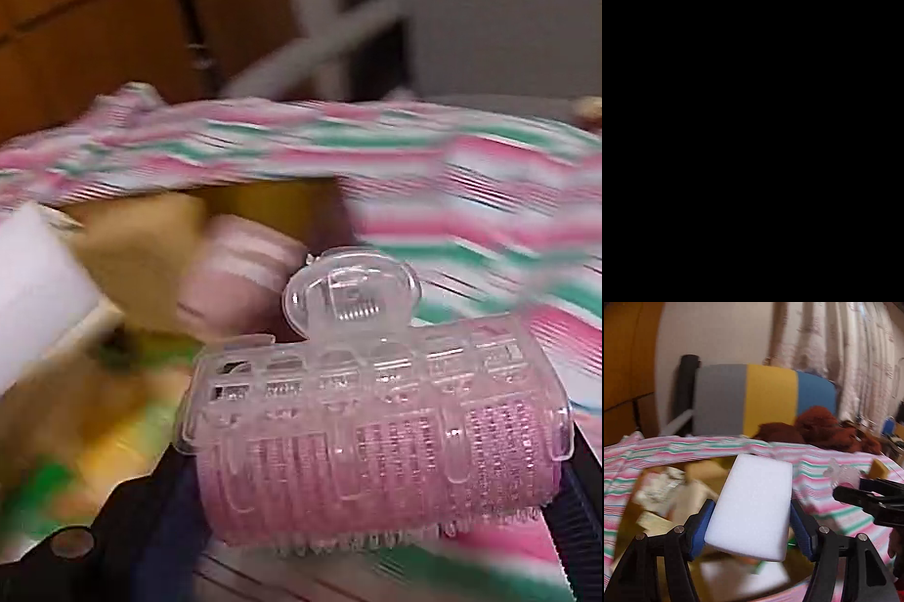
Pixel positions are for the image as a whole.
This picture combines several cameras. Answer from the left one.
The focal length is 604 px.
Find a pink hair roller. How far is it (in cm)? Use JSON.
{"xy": [380, 437], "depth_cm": 9.1}
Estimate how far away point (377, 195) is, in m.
0.393
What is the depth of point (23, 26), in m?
0.876
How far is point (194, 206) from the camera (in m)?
0.329
